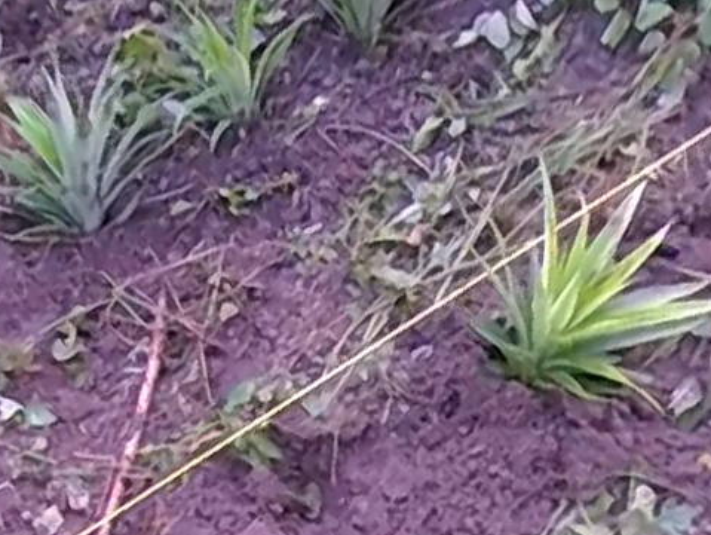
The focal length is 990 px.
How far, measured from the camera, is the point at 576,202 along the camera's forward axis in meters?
1.611

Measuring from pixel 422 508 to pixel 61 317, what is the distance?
2.480ft

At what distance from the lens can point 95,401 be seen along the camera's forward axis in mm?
1661

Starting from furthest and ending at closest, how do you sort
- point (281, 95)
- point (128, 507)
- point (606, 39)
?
point (281, 95), point (606, 39), point (128, 507)

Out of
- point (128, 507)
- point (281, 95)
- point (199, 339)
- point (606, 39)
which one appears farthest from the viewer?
point (281, 95)

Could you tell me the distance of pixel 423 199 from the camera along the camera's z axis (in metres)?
1.791

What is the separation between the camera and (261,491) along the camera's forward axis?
56.68 inches

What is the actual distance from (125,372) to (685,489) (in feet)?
3.011

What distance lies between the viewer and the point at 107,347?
1.713 metres

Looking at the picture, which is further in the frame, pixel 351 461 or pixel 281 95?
pixel 281 95

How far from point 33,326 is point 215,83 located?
1.939ft

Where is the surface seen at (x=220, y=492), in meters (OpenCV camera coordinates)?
(-0.203, 0.338, 1.461)

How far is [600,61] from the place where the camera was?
6.148 feet

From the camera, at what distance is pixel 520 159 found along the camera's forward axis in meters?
1.723

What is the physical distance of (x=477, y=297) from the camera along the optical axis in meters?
1.566

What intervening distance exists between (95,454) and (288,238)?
0.513m

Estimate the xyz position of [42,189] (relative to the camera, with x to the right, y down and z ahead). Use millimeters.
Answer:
(-587, -145, 1853)

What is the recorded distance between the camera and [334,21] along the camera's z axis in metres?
2.158

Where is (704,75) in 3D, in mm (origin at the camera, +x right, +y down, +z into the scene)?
(605, -331, 1783)

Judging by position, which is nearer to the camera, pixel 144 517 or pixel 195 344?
pixel 144 517

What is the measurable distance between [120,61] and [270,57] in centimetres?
30.0

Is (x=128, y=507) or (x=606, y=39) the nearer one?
(x=128, y=507)

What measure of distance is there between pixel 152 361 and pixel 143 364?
0.016 meters
